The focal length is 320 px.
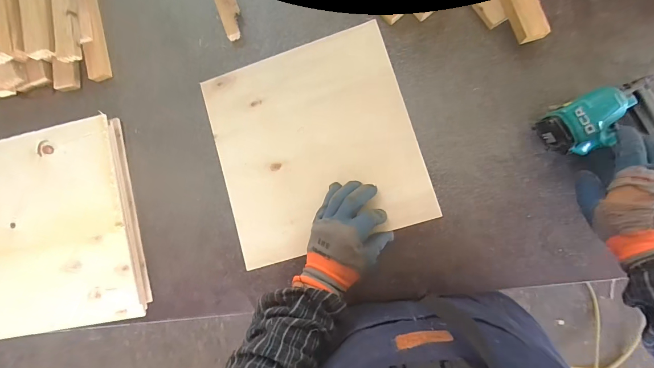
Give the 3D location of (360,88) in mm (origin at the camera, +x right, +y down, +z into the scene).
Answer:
(54, -156, 516)

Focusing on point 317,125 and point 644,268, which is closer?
point 644,268

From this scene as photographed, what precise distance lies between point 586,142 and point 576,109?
0.164ft

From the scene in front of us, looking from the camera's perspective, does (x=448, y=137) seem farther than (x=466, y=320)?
Yes

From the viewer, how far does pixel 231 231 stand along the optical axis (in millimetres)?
541

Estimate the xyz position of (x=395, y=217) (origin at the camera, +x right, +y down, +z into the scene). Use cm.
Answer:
(10.4, 5.2, 48.3)

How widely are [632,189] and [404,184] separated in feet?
0.86

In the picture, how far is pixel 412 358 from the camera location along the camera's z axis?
1.048 ft

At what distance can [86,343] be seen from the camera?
136.4 cm

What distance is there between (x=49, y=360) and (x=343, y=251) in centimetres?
169.0

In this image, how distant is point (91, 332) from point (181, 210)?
123.0 cm

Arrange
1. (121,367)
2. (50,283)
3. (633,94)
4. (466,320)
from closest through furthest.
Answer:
(466,320), (633,94), (50,283), (121,367)

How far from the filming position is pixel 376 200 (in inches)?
19.43

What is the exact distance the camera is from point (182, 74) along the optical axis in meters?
0.56

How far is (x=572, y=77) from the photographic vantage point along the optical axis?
48.9 cm

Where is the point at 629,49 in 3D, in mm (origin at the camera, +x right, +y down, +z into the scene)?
(459, -205, 482)

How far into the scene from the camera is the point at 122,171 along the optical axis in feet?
1.81

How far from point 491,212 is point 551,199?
9.1cm

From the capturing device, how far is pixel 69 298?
54.7cm

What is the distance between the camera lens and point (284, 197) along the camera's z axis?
1.687 ft

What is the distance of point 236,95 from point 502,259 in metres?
0.51

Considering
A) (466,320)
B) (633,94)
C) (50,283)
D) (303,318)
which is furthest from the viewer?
(50,283)

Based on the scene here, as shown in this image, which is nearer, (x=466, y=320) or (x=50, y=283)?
(x=466, y=320)
